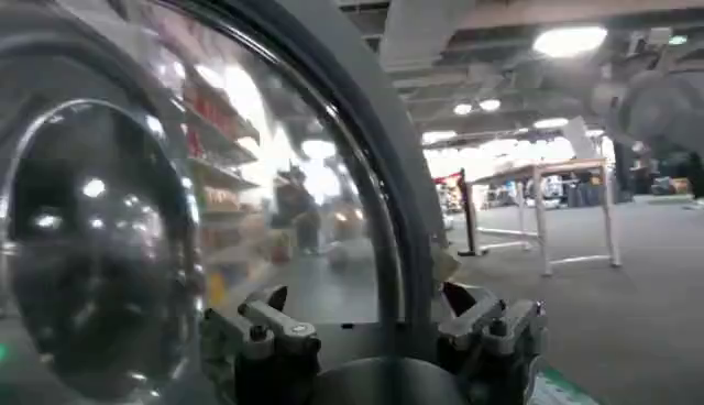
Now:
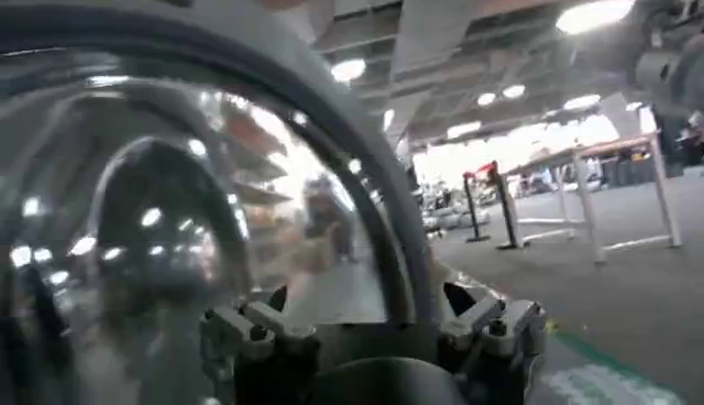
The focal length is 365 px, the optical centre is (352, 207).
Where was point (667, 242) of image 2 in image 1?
[607, 261]
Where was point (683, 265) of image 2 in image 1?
[618, 284]
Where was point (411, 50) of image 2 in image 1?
[395, 51]
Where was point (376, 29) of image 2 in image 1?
[362, 26]
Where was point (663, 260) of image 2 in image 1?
[603, 277]
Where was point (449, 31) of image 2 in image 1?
[433, 38]
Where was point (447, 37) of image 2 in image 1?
[430, 44]
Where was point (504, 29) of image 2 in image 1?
[486, 43]
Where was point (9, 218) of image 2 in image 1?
out of view
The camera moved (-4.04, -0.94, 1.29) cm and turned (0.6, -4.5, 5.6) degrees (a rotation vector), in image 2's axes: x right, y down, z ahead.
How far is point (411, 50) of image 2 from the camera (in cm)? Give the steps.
Match in image 1: (395, 51)
Lens distortion: small
With the camera's turn undone = (395, 51) rotated by (-0.6, 4.5, -5.6) degrees = (409, 49)
Shift in x = 409 - 411 = -2 px, too small to triangulate
Estimated depth ~ 587.4 cm
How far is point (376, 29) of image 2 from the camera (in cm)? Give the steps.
Match in image 1: (362, 26)
Lens distortion: small
With the camera's turn undone = (362, 26) rotated by (-0.6, 4.5, -5.6) degrees = (373, 29)
Shift in x = 373 - 376 = -3 px, too small to triangulate
Estimated depth ~ 561.4 cm
